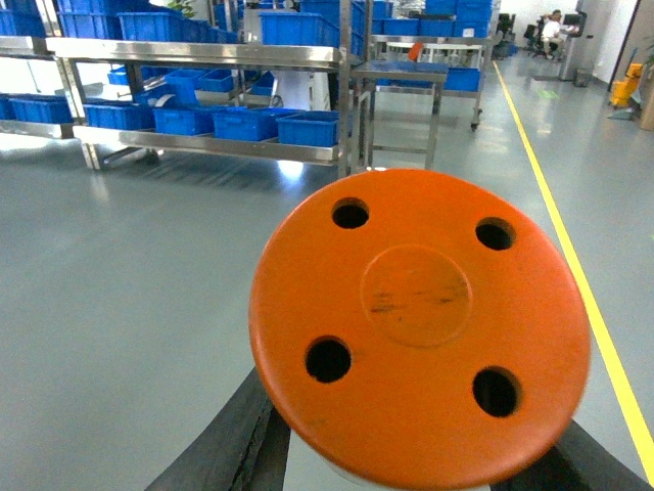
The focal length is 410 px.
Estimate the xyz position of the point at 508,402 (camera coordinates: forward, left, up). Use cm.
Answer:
(7.7, -3.3, -2.8)

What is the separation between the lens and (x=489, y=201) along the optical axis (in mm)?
83

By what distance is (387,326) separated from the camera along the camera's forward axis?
80mm

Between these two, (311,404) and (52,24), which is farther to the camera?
(52,24)

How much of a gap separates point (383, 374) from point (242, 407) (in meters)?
0.03

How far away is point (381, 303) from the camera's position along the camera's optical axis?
8.1 centimetres

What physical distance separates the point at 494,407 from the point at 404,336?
0.87 inches

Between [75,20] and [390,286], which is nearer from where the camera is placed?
[390,286]

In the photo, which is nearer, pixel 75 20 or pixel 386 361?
pixel 386 361

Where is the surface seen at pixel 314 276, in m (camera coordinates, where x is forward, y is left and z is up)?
(0.084, 0.004, -0.004)

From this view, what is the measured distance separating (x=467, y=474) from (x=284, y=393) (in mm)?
33

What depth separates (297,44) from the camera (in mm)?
2203

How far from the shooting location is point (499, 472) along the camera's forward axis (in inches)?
2.65

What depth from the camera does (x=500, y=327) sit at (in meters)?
0.08

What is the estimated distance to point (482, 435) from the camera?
0.07 meters

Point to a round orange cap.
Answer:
(420, 326)

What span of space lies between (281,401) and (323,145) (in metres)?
2.51

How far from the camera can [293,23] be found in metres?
2.16
